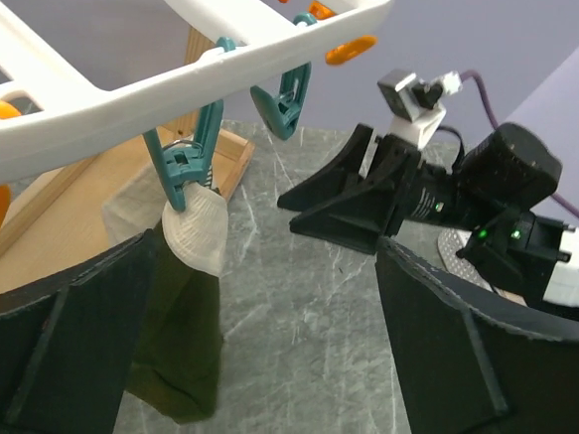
> Compute the distance along the gripper's forward axis from the finger tips to the teal clip at (286, 113).
8.2 cm
> L/R offset to the teal clip at (286, 113) from the tips?
Right: 0.7 cm
